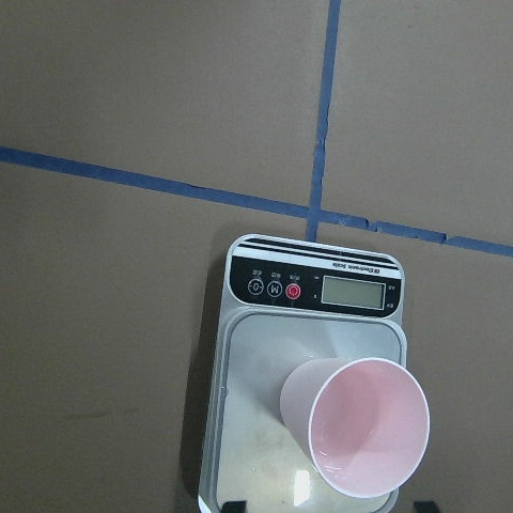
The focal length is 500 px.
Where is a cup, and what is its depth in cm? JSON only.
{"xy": [355, 414], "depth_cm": 35.2}
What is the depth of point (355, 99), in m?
0.43
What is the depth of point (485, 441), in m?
0.45
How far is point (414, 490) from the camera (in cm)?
42.0
